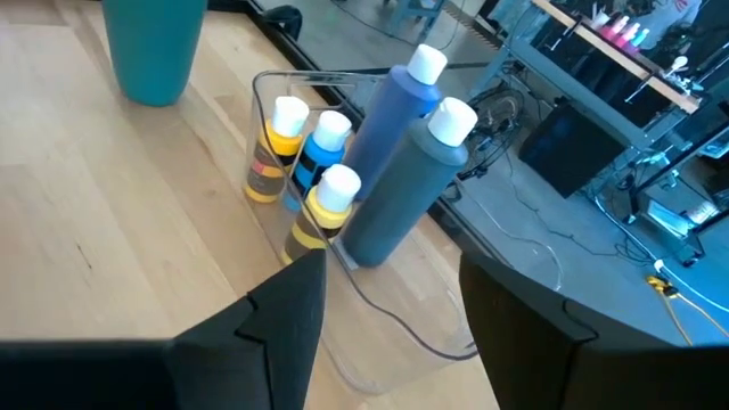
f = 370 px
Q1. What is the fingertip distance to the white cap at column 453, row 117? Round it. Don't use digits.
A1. sixteen centimetres

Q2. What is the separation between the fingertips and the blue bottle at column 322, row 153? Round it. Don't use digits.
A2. twenty-one centimetres

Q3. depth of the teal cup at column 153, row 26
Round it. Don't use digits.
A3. thirty centimetres

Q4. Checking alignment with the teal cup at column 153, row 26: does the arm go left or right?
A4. left

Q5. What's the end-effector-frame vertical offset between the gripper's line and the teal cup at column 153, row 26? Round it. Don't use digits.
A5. eight centimetres up

